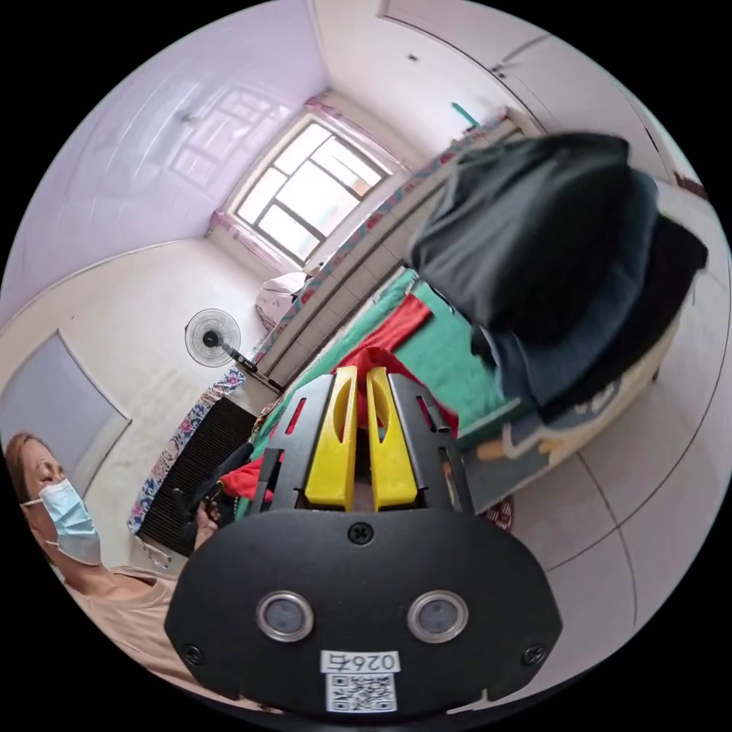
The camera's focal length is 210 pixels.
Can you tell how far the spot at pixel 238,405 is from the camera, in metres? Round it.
1.67
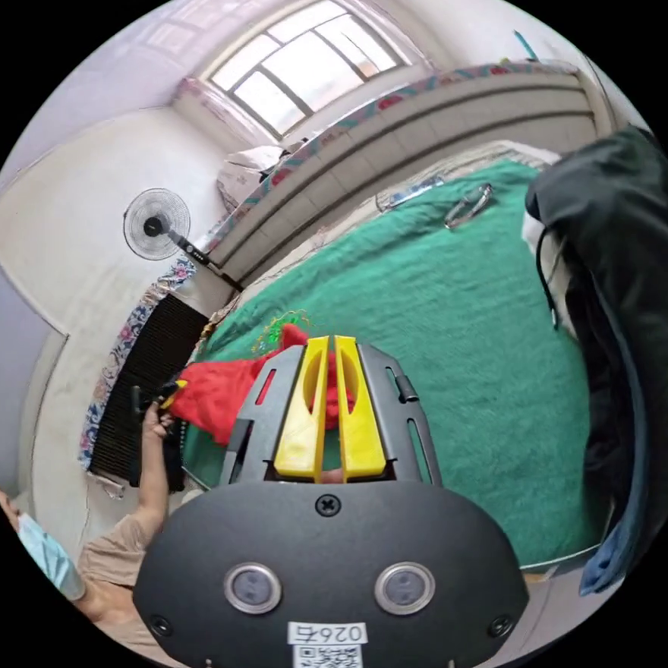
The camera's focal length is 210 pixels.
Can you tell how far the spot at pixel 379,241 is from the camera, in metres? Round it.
0.49
